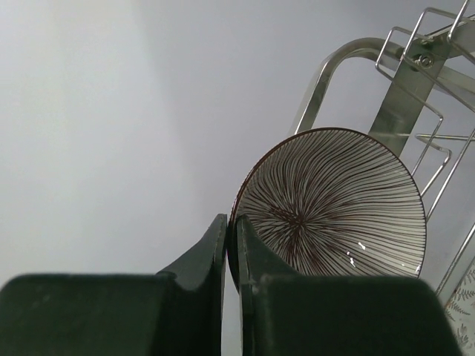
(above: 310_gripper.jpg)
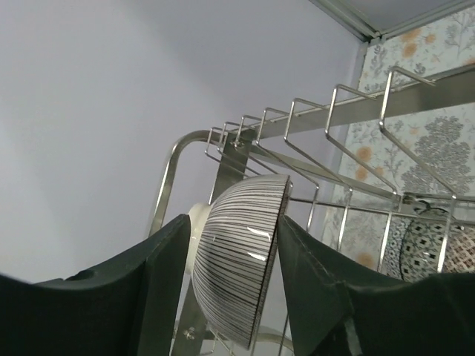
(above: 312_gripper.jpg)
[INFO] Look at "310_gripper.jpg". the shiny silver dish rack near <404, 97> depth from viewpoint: 19.9 centimetres
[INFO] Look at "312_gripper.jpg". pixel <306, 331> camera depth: 8.1 centimetres
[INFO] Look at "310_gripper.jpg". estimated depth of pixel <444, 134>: 45.4 centimetres
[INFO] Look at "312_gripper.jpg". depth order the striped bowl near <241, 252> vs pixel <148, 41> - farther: Pixel <148, 41>
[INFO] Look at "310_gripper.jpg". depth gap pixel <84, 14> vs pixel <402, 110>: 18.9 centimetres
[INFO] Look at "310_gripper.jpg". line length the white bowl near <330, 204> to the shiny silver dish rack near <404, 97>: 9.5 centimetres
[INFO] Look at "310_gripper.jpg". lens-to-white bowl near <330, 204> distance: 18.1 centimetres
